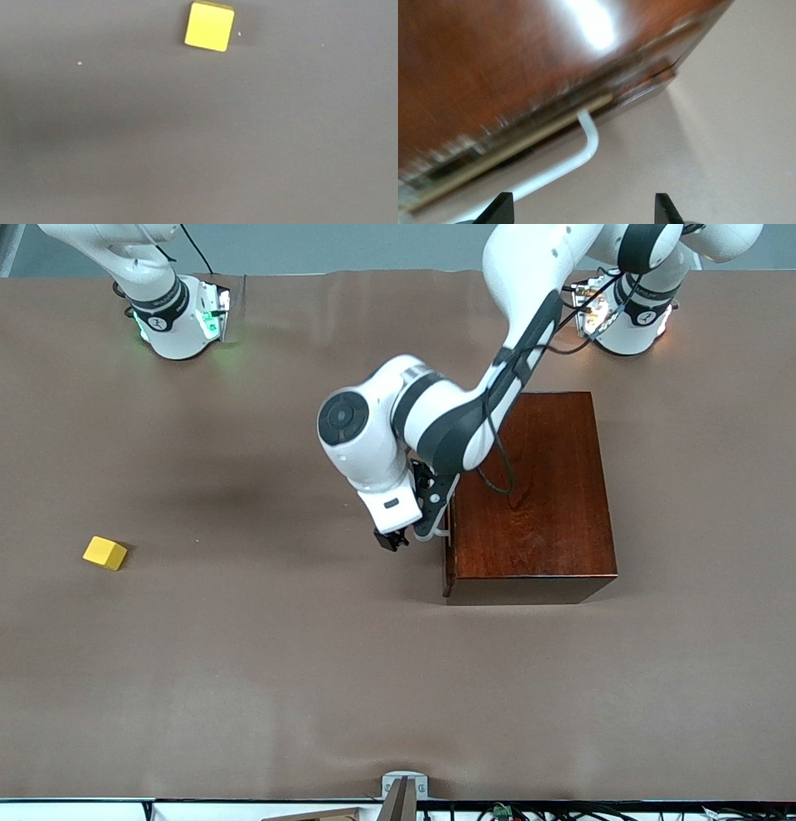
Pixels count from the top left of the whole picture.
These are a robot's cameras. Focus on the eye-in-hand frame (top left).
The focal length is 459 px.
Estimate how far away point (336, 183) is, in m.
0.622
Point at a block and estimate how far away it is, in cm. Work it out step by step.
Location: (209, 26)
Edge pixels: (205, 48), (214, 2)
Apparent size = √((214 − 205)² + (48 − 2)²) = 47 px
Physical size ≈ 5.4 cm
Depth = focal length × physical size ÷ apparent size = 459 × 5.4 ÷ 47 = 52.7 cm
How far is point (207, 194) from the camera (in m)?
0.647
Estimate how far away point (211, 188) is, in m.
0.643
